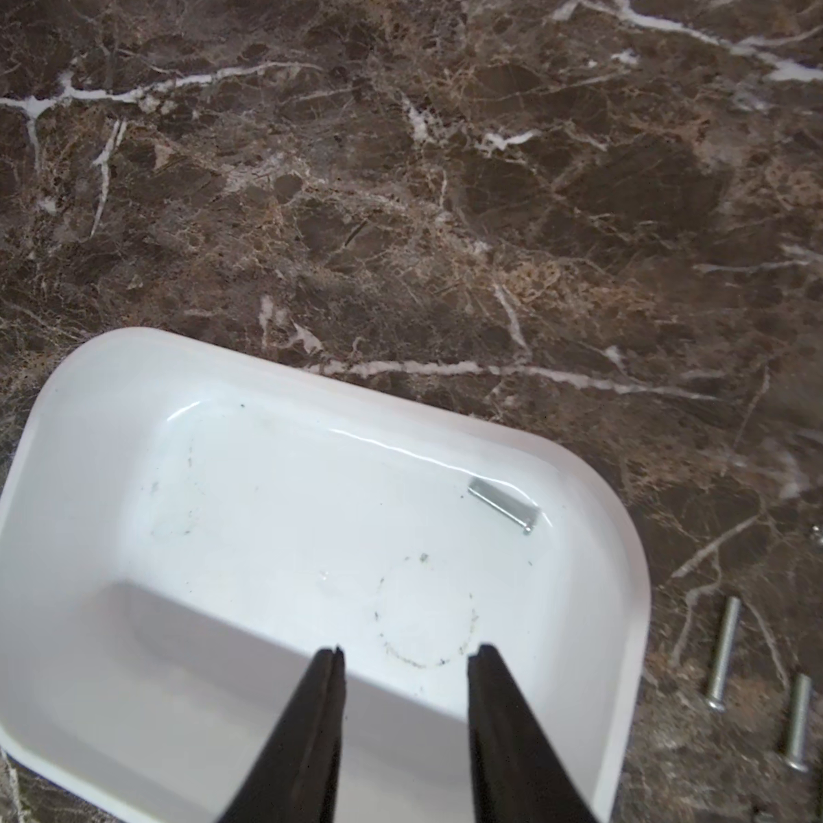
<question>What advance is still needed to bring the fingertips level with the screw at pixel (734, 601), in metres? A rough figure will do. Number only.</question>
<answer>0.08</answer>
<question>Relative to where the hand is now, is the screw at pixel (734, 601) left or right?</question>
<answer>right</answer>
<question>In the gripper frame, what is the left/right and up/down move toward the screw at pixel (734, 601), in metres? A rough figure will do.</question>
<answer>0.14 to the right / 0.07 down</answer>
